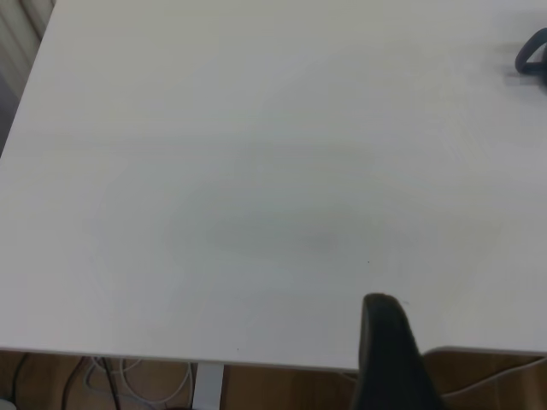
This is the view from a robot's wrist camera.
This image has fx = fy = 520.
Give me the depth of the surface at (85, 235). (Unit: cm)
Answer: Its depth is about 51.2 centimetres.
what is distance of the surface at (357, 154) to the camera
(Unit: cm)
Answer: 54.2 centimetres or so.
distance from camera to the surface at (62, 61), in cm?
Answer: 61.5 centimetres or so.
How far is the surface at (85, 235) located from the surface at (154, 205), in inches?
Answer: About 2.8 inches.
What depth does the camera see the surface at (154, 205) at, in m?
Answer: I'd say 0.524 metres.
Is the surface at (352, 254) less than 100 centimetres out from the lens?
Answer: Yep.
